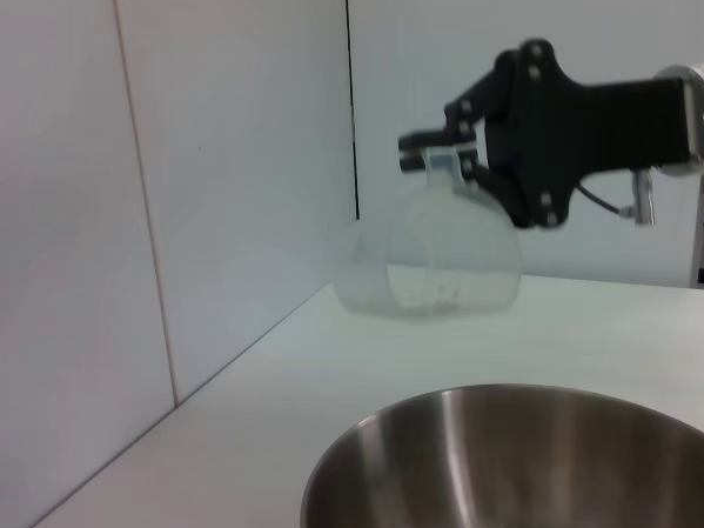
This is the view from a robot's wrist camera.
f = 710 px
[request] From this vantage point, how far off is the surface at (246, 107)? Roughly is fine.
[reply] 0.67 m
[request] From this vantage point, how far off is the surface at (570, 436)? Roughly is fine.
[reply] 0.41 m
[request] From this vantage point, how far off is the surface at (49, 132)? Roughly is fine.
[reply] 0.46 m
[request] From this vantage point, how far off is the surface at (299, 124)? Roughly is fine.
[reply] 0.77 m
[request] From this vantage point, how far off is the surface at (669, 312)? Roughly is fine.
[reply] 0.74 m
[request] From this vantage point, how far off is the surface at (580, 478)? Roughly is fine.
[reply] 0.41 m
